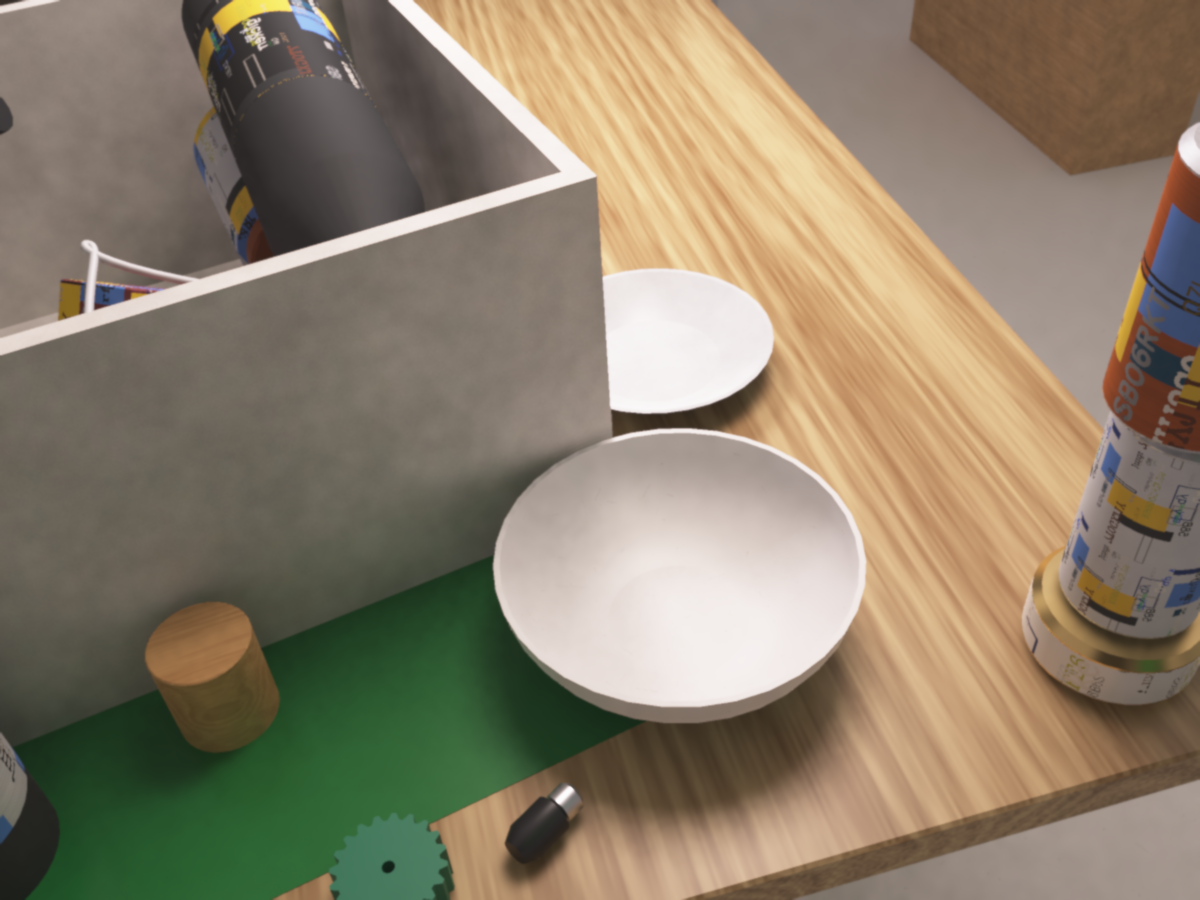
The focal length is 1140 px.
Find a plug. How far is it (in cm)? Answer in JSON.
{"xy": [543, 823], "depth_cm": 51.2}
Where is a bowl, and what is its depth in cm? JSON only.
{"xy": [679, 574], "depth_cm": 63.4}
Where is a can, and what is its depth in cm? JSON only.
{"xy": [1136, 538], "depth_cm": 50.7}
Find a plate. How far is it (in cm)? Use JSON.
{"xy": [680, 339], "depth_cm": 79.2}
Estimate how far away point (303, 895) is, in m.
0.51
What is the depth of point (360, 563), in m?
0.61
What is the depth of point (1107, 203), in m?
2.57
